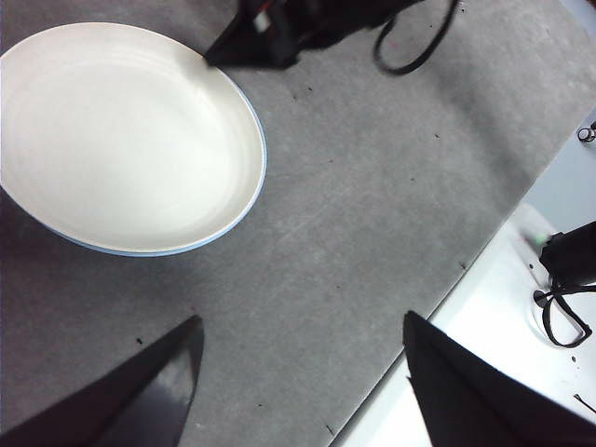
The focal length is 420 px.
The camera is separated from the white plate at [120, 130] by 32.5 centimeters.
From the camera, the spot at [249, 300] is more distant than the spot at [133, 425] by 26.1 centimeters.
The camera sees the desk at [372, 186] at a depth of 43.9 centimeters.
The distance between the camera and the spot at [265, 422] comes out to 31.4 centimeters.
The distance between the lens and the spot at [503, 396] is 7.7 centimeters.
